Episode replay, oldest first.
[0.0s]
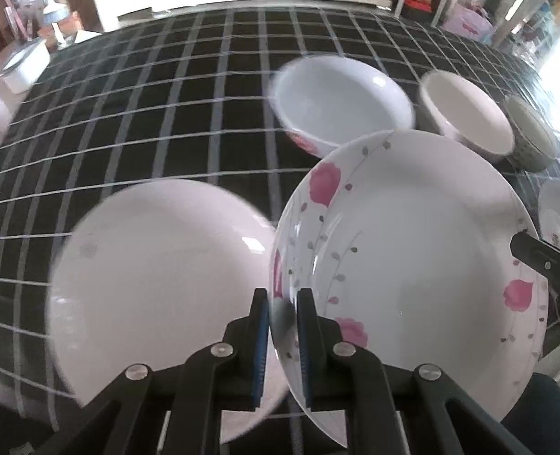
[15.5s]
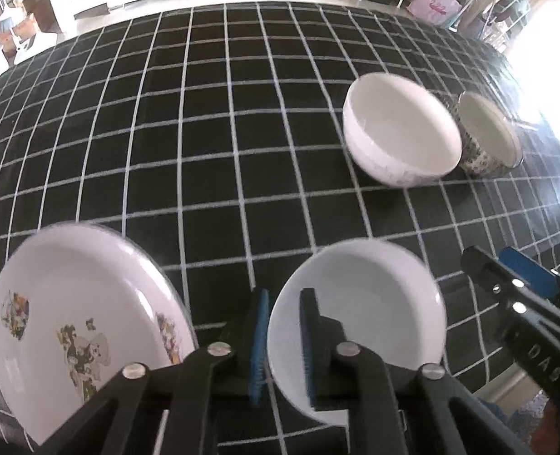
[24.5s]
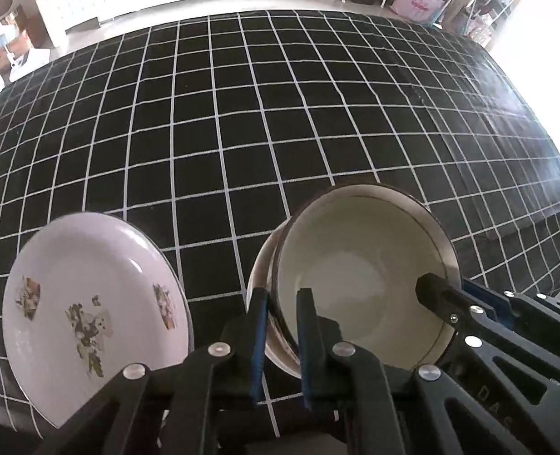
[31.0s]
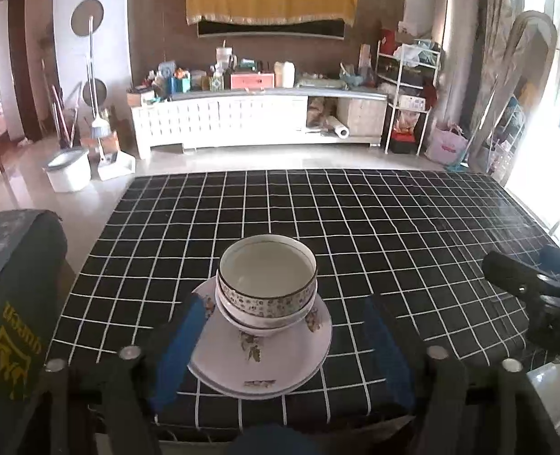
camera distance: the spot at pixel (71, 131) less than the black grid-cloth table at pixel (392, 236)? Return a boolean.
false
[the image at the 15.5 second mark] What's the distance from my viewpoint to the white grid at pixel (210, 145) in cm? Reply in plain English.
Looks like 24.1 centimetres.
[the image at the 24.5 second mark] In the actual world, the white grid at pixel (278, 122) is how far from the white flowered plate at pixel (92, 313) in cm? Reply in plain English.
Straight line: 26.6 centimetres.
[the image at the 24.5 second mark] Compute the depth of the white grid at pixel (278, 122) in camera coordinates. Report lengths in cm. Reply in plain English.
I'd estimate 29.1 centimetres.
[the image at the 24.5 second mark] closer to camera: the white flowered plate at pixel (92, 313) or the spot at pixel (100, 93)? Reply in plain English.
The white flowered plate at pixel (92, 313) sits closer.
